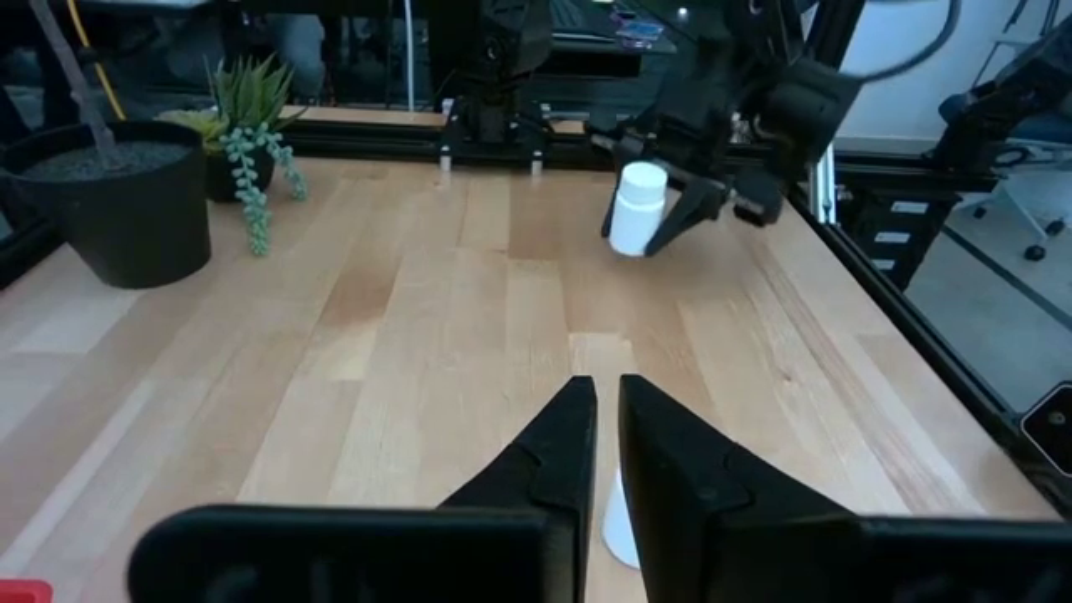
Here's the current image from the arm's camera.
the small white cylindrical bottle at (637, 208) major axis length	7.5 centimetres
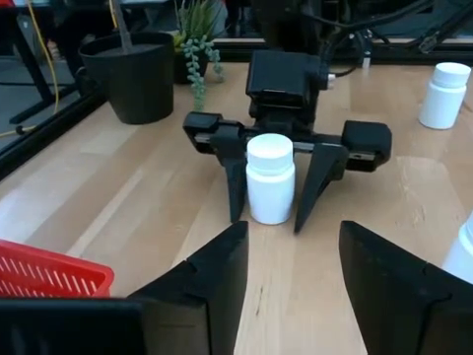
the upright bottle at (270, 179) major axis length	7.6 centimetres
